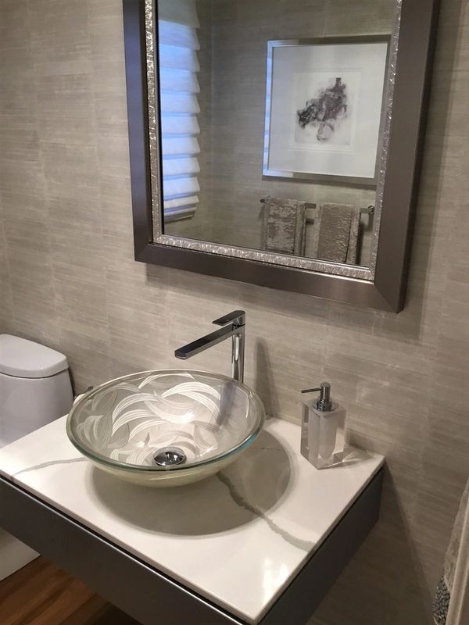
How wide does the soap dispenser at (323,429) measure? Reply in plain English.
The real-world width of the soap dispenser at (323,429) is close to 0.09 m.
Quick question, how long is the glass vessel sink at (165,426)? Reply in plain English.
The longest measurement of the glass vessel sink at (165,426) is around 0.42 m.
What's the span of the soap dispenser at (323,429) along its longest direction? Reply in plain English.
Lengthwise, the soap dispenser at (323,429) comes in at around 0.17 m.
what is distance of the glass vessel sink at (165,426) to the camera
Reply in plain English.
The camera sees the glass vessel sink at (165,426) at a depth of 1.88 m.
From the camera, how far is the soap dispenser at (323,429)? Reply in plain English.
Along the camera's viewing axis, the soap dispenser at (323,429) is 1.73 m out.
